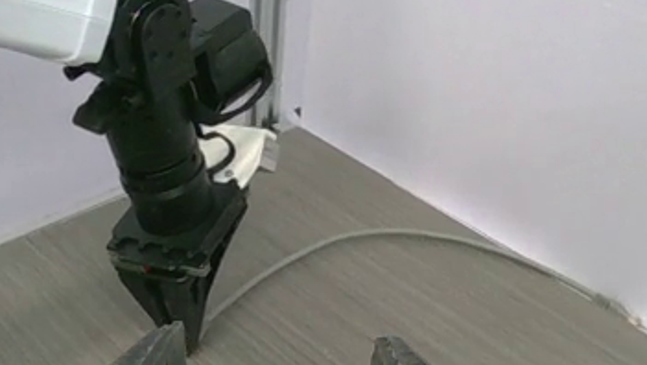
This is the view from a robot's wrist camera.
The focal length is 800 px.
What's the camera's distance to the spot at pixel (x=531, y=2)? I need it in inches. No need to be exact.
27
What's the camera's distance to the spot at pixel (x=238, y=246)? I need it in inches. No need to be exact.
29
What's the camera's distance to the spot at pixel (x=480, y=299)? I need it in inches. No need to be exact.
27
What's the camera's distance to the spot at pixel (x=631, y=340)? I need it in inches. No need to be exact.
26
What's the camera's distance to the spot at pixel (x=104, y=2)? I need it in inches. No need to be exact.
16
What's the camera's distance to the spot at pixel (x=115, y=37)? I need it in inches. No need to be exact.
17
So how far is the spot at pixel (x=238, y=246) from the spot at pixel (x=631, y=340)? I need it in inches. No need to be exact.
14
